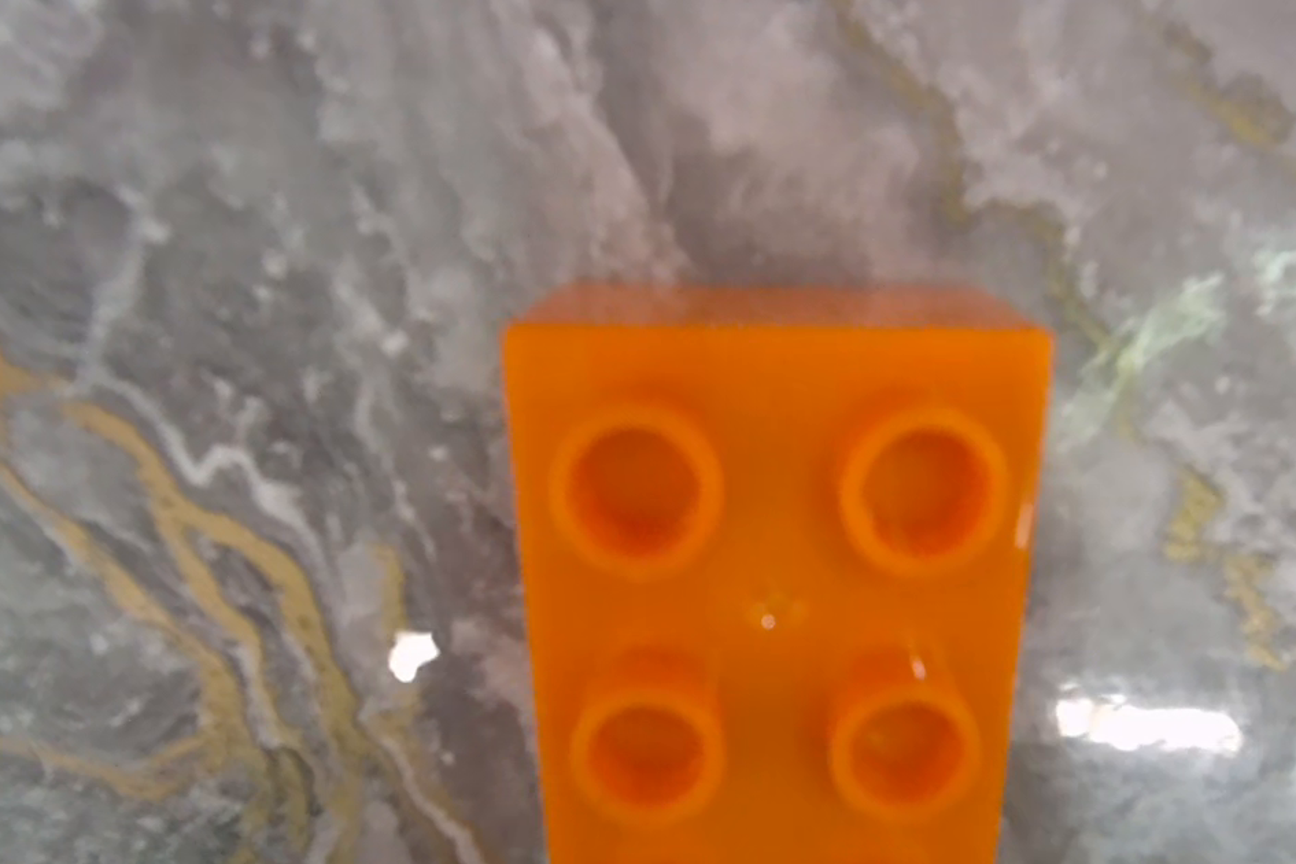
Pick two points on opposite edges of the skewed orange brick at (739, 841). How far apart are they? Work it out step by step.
True size ~ 3.1 cm
Edges: (547, 841), (994, 841)
Size in pixels = 994 - 547 = 447 px
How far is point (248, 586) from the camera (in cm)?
7.7
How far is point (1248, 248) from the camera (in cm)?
7.0
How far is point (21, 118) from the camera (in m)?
0.064
